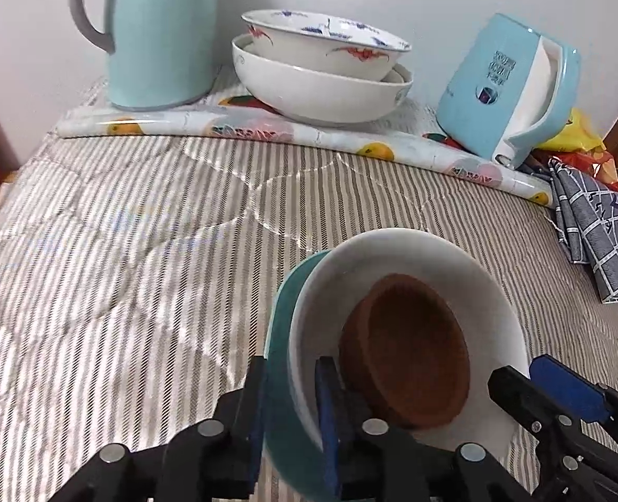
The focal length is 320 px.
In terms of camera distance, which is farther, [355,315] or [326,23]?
[326,23]

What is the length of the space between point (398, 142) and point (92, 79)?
0.443 meters

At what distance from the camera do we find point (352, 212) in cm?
26.2

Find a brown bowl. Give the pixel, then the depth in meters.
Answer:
(406, 350), 0.134 meters

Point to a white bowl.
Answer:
(427, 256)

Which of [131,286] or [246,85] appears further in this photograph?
[246,85]

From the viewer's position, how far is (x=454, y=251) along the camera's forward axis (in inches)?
5.95

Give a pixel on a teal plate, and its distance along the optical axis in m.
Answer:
(282, 319), 0.154 m

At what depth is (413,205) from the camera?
0.287 meters

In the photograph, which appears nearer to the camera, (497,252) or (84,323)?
(84,323)

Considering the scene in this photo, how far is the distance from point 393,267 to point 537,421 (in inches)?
3.95

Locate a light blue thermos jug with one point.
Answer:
(154,21)

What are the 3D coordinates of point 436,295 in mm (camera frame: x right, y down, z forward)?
(62, 20, 148)

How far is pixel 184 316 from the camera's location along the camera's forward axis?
0.600ft

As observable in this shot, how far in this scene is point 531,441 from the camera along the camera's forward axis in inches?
6.80

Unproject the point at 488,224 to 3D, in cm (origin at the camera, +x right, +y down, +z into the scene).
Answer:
(18.8, -3.1, 30.0)

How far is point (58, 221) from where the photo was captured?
20.2 cm

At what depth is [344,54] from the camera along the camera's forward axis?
0.787 ft

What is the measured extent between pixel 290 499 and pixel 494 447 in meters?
0.107

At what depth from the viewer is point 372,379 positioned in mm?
109

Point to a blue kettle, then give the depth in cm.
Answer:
(511, 89), 28.9 cm

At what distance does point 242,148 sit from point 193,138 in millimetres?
50
